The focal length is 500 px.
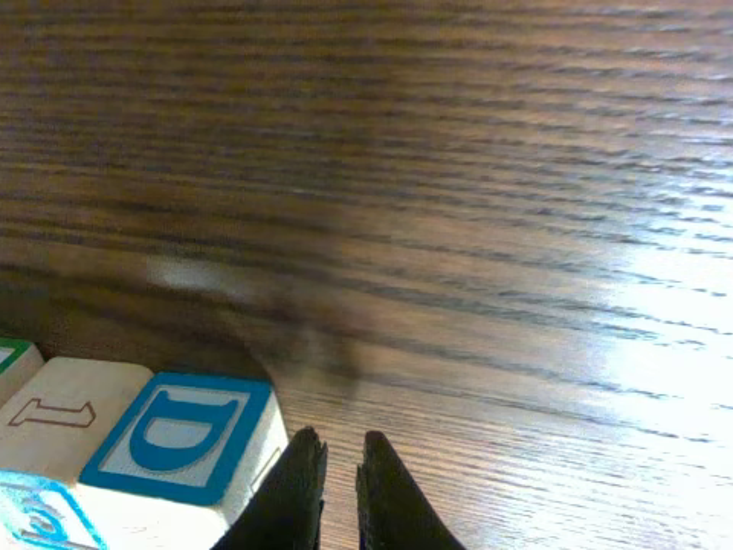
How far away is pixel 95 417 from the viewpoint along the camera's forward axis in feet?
0.325

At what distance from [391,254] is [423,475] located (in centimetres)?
5.8

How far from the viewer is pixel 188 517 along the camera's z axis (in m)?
0.085

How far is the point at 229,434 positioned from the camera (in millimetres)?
95

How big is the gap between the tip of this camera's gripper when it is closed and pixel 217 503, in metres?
0.023

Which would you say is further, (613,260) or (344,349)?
(344,349)

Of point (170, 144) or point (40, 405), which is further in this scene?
point (40, 405)

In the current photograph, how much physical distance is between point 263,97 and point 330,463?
0.085m

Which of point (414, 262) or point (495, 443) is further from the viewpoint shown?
point (495, 443)

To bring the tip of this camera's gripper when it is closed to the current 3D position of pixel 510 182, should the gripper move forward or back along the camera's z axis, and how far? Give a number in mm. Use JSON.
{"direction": "back", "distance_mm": 23}

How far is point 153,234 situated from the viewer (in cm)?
8.9

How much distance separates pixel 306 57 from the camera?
6.7 cm

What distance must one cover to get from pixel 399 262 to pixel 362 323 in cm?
1.5

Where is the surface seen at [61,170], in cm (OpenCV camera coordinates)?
(-5.5, -1.9, 8.5)

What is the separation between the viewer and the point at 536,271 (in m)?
0.078

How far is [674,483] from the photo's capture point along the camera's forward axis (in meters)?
0.098

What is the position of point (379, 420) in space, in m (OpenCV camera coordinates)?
(0.003, 0.031, 0.105)

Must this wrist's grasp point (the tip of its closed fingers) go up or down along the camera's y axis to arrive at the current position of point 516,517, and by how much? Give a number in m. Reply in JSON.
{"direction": "down", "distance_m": 0.020}

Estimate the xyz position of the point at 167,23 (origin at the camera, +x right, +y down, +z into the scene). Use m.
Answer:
(-0.028, -0.035, 0.068)

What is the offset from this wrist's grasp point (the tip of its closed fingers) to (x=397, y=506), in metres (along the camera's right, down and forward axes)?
(0.010, -0.005, -0.030)

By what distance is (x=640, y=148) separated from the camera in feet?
0.215

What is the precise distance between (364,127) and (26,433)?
9.1 centimetres

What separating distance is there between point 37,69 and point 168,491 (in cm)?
7.3

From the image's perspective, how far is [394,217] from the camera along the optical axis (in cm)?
7.8

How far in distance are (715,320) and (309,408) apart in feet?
0.247
